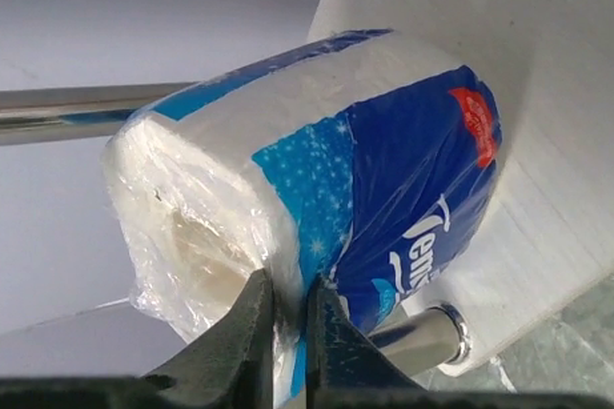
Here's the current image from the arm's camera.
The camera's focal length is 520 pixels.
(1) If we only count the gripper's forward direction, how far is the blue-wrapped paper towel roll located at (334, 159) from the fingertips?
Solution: 13 mm.
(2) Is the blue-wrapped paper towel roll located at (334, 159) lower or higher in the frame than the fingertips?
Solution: Higher.
